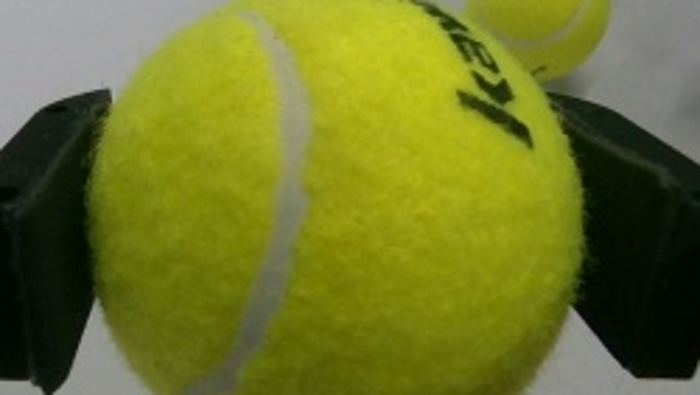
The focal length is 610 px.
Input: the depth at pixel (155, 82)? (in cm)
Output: 7.7cm, roughly.
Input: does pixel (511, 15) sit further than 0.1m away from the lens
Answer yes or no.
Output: yes
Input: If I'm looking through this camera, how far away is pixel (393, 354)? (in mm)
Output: 69mm or so.
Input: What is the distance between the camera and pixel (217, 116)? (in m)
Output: Roughly 0.070m.
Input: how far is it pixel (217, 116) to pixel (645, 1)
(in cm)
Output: I get 41.4cm.
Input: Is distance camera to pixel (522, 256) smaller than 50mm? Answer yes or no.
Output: no
